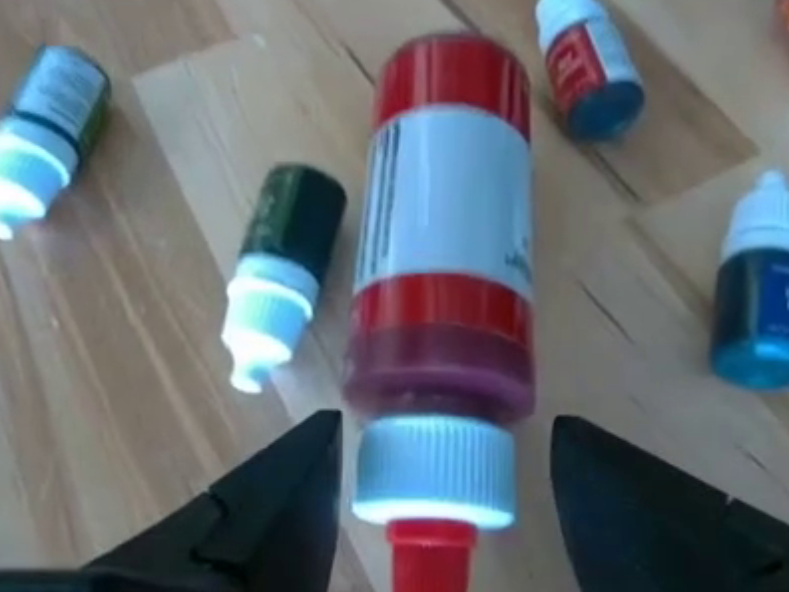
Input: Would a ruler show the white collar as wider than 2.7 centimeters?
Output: No
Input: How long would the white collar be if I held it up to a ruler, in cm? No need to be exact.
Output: 2 centimeters
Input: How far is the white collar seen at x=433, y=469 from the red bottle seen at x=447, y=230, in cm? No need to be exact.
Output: 4 centimeters
